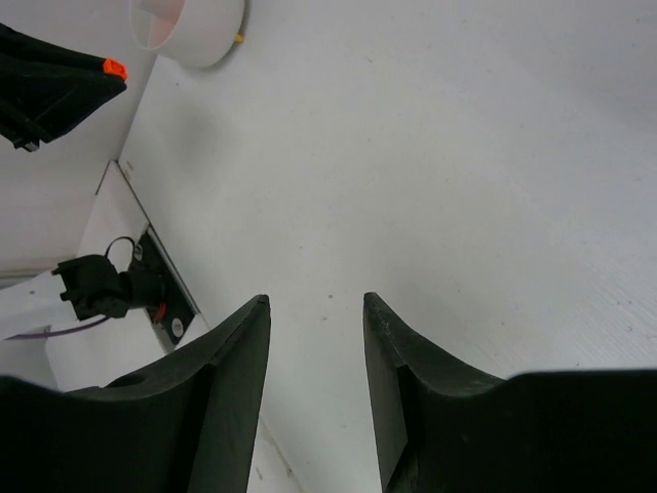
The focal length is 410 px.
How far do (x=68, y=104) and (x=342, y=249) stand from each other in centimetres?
28.8

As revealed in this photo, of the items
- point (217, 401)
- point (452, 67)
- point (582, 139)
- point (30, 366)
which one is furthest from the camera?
point (30, 366)

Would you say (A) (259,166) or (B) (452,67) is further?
(A) (259,166)

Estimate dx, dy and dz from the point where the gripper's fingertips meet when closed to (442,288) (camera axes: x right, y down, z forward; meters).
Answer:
(0.108, 0.016, 0.221)

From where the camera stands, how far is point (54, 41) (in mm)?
591

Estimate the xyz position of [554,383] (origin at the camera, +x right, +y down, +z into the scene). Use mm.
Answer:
(18, 11, 33)

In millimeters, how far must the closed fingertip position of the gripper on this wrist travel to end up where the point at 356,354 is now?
301

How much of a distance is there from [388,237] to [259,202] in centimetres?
19.7

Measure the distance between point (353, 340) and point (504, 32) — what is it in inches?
12.50

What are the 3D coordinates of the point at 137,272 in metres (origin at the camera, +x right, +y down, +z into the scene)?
(-0.305, 0.036, 0.637)

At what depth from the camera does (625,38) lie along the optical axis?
0.280 meters

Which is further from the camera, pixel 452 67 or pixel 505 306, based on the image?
pixel 452 67

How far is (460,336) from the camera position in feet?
1.183

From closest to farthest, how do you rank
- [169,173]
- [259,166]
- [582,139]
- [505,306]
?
1. [582,139]
2. [505,306]
3. [259,166]
4. [169,173]

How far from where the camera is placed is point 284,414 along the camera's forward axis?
505 millimetres

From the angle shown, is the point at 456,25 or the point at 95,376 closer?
the point at 456,25

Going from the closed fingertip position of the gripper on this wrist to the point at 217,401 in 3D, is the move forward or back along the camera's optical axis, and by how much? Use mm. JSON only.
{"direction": "back", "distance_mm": 71}

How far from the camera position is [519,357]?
1.082ft

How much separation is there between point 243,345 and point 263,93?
0.472 meters

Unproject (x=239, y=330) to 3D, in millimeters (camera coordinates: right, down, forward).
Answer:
(-24, 21, 105)

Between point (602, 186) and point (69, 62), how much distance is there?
1.457ft

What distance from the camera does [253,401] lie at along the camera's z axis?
0.367ft

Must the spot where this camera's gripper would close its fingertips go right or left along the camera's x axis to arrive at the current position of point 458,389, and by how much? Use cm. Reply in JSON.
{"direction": "right", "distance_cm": 1.8}

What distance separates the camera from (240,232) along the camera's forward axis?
55.0cm

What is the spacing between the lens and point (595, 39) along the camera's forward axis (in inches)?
11.42

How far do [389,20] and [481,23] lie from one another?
0.096 meters

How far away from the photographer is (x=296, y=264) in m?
0.485
